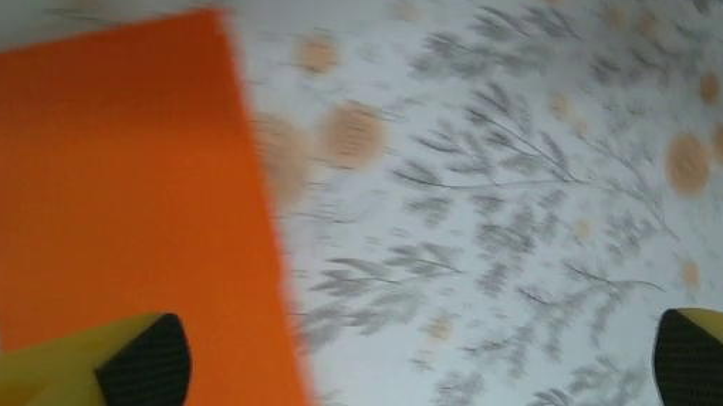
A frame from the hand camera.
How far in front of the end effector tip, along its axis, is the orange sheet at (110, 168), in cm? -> roughly 10.3 cm
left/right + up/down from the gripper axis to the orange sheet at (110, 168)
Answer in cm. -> left by 11.0 cm, down by 2.5 cm
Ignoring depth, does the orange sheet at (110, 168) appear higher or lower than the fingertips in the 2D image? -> higher
